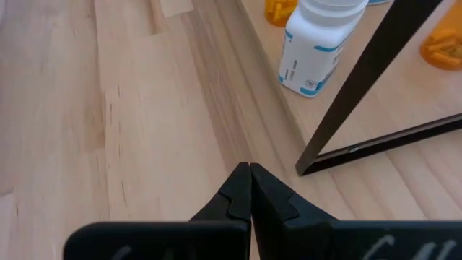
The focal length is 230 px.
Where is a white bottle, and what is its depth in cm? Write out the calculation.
Location: (317, 43)
Opposite edges: (287, 23), (342, 51)
Size in the image = √((342 - 287)² + (51 - 23)²) = 62 px
Actual size ≈ 3.9 cm
Depth = focal length · actual size / size in the image = 230 · 3.9 / 62 = 14.5 cm
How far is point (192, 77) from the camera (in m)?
0.269
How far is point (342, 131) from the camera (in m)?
0.177
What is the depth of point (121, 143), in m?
0.241
